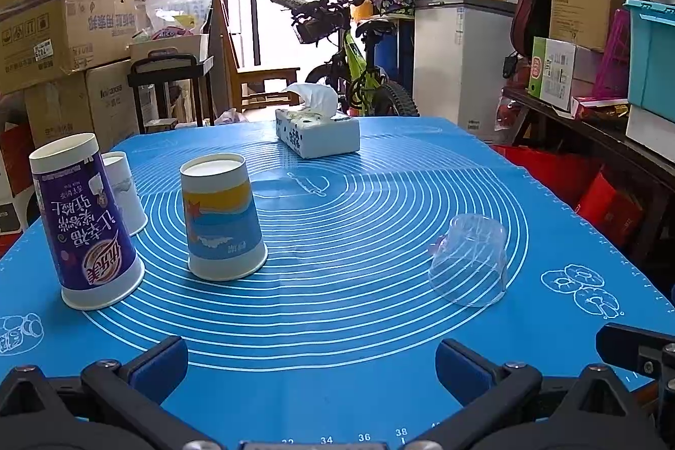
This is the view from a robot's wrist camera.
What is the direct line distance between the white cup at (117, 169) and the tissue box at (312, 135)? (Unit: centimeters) Around 27.0 centimeters.
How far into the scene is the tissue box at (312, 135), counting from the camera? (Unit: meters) Maybe 0.506 meters.
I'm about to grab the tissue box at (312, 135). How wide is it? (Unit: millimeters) That'd be about 60 millimeters.
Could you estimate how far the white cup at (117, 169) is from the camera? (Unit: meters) 0.330 meters from the camera.
